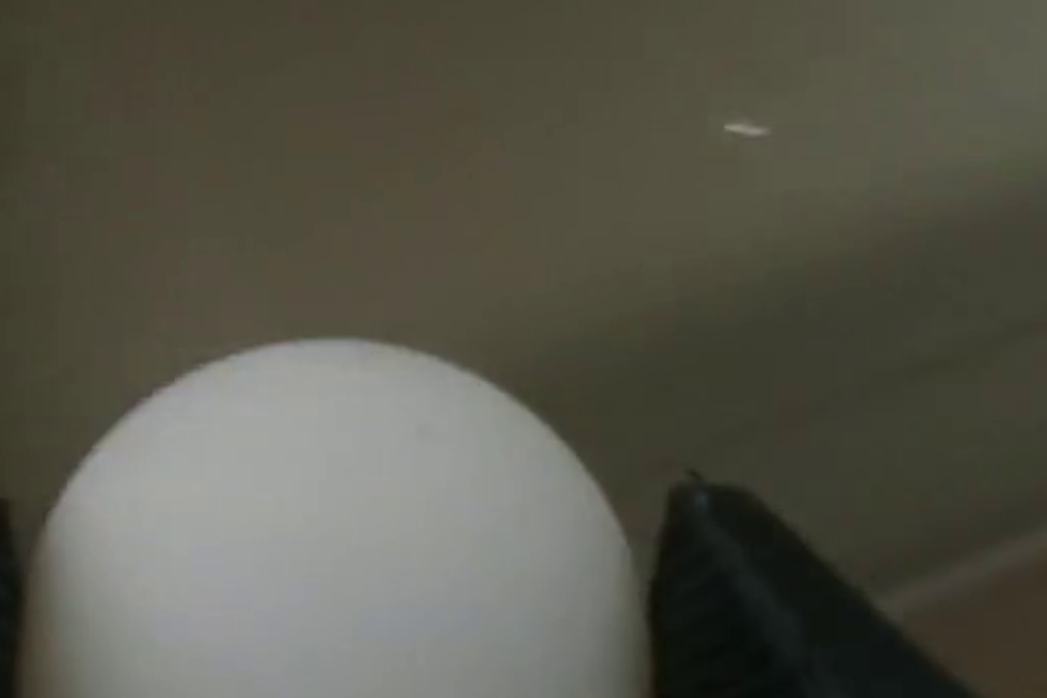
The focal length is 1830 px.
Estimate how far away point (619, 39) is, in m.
0.27
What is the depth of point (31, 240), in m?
0.25
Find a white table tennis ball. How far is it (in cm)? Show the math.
Position in the image: (335, 619)
Endpoints: (29, 605), (640, 605)
Apparent span = 640 - 29 = 611 px
Physical span ≈ 3.6 cm
Depth = focal length × physical span / apparent span = 1830 × 3.6 / 611 = 10.8 cm
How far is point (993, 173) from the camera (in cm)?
28.7
